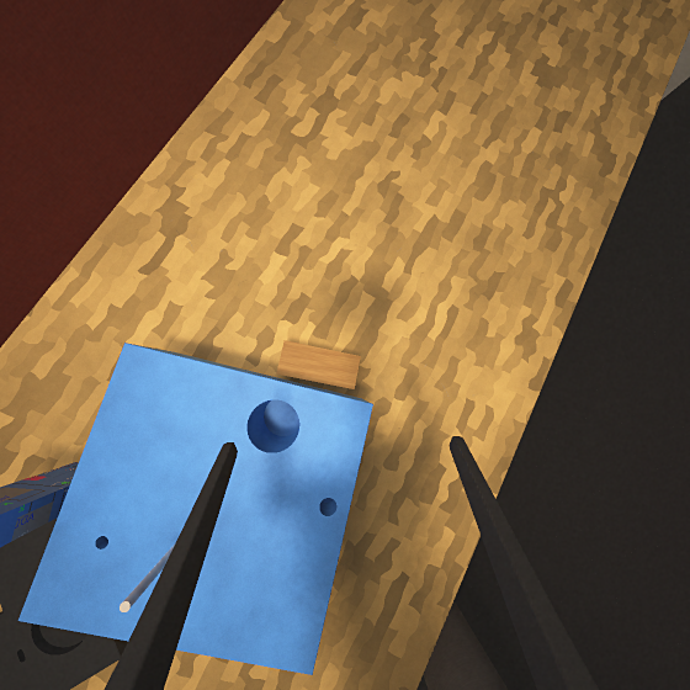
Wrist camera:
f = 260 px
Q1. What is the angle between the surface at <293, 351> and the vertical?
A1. Roughly 90°.

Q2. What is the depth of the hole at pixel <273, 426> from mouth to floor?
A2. Roughly 6.1 centimetres.

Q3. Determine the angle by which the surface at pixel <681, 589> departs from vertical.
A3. Roughly 0°.

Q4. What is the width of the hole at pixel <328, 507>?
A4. Roughly 1.3 centimetres.

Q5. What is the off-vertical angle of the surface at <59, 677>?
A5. Roughly 90°.

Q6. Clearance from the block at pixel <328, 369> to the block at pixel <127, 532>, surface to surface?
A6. Roughly 0.4 centimetres.

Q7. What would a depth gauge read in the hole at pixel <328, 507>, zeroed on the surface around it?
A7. Roughly 2.2 centimetres.

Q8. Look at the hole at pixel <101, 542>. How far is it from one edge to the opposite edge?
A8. Roughly 0.9 centimetres.

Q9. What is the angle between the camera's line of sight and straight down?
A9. Roughly 9°.

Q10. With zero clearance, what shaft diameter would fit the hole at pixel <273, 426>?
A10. Roughly 4.1 centimetres.

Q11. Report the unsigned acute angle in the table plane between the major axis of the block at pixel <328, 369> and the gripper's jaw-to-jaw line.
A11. Roughly 13°.

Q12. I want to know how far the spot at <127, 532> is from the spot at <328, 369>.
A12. Roughly 19.1 centimetres.

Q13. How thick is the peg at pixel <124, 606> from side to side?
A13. Roughly 0.5 centimetres.

